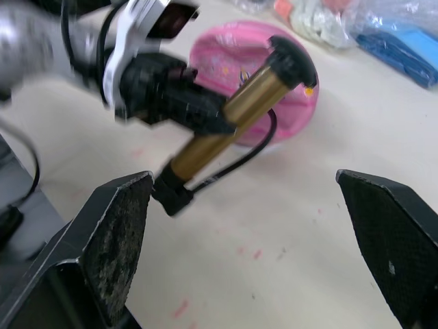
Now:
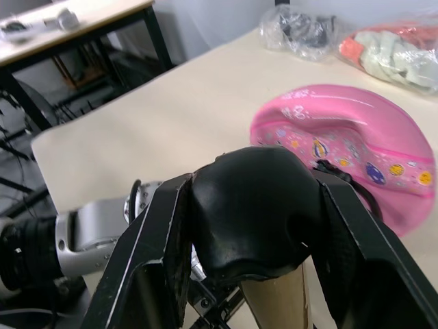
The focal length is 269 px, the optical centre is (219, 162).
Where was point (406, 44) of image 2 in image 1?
[325, 9]
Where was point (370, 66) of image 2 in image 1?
[296, 24]
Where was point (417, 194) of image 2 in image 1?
[303, 103]
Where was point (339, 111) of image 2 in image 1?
[258, 40]
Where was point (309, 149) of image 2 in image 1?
[236, 75]
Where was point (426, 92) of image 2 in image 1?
[332, 49]
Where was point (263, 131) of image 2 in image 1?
[201, 58]
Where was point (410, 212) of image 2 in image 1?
[299, 119]
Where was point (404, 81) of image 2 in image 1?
[319, 39]
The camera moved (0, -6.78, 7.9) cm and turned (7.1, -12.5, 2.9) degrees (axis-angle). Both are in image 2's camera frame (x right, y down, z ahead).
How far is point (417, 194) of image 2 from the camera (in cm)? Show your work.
Same point in image 1: (303, 103)
Lens distortion: small
With the camera's turn undone = (303, 103) rotated by (-7.1, 12.5, -2.9) degrees = (368, 127)
Parallax in y = 127 - 194 = -67 px
Pixels from centre = 127 - 162 = -35 px
Depth = (focal length * move down - pixels from centre * move ahead) / parallax = (269 * (-6.78) - (-35) * 7.9) / (-67) = (-1823.82 - (-276.5)) / (-67) = -1547.32 / (-67) = 23.1 cm
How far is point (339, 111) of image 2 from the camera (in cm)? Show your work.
Same point in image 1: (258, 40)
Lens distortion: small
With the camera's turn undone = (258, 40) rotated by (-7.1, 12.5, -2.9) degrees = (312, 70)
Parallax in y = 70 - 111 = -41 px
Pixels from centre = 70 - 162 = -92 px
Depth = (focal length * move down - pixels from centre * move ahead) / parallax = (269 * (-6.78) - (-92) * 7.9) / (-41) = (-1823.82 - (-726.8)) / (-41) = -1097.02 / (-41) = 26.8 cm
